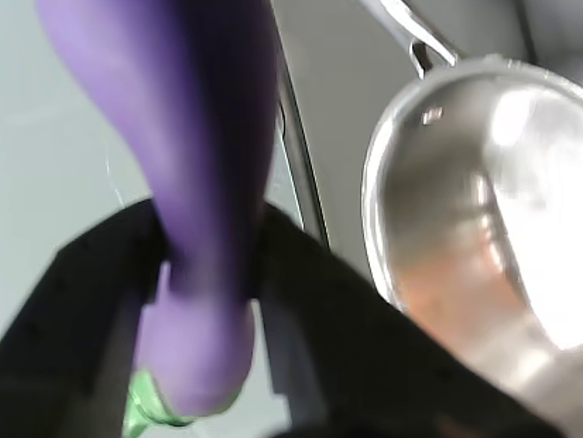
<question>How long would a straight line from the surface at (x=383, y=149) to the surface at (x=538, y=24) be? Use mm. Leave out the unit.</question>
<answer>122</answer>
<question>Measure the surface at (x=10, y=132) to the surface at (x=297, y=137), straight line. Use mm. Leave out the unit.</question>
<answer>260</answer>
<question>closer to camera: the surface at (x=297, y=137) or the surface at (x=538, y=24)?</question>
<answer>surface at (x=538, y=24)</answer>
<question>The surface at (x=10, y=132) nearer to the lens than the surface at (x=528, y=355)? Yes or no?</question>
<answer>no</answer>
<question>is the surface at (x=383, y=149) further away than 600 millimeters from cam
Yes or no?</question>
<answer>no</answer>
